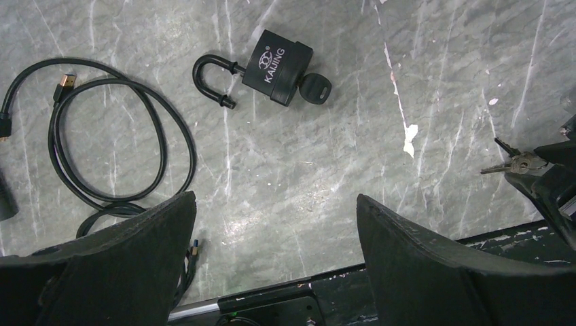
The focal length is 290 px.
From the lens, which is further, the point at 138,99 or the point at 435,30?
the point at 138,99

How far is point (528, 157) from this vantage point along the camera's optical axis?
0.932 feet

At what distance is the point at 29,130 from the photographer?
0.323 m

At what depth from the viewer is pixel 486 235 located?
309 millimetres

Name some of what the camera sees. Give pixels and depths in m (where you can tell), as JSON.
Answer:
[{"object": "black-headed key", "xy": [314, 89], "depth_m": 0.269}, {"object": "black padlock", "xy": [278, 66], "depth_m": 0.261}, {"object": "coiled black cable", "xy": [115, 142]}]

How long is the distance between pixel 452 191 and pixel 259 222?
20.6 cm

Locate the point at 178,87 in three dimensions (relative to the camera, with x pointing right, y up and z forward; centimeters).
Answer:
(-11.2, 7.9, 29.9)

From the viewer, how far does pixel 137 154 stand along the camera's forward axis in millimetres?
319

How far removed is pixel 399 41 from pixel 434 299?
10.26 inches

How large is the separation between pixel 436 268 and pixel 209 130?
0.891 feet

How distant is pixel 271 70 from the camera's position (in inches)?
10.33

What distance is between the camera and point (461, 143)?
0.949 feet

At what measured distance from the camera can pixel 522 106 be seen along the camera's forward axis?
27.7 cm

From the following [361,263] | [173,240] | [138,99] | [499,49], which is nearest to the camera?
[173,240]

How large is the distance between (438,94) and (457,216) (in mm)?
130

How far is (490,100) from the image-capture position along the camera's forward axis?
0.278 meters

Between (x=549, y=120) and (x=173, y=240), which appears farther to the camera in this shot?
(x=549, y=120)

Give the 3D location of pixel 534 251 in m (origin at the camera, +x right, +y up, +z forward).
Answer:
(0.262, -0.092, 0.307)
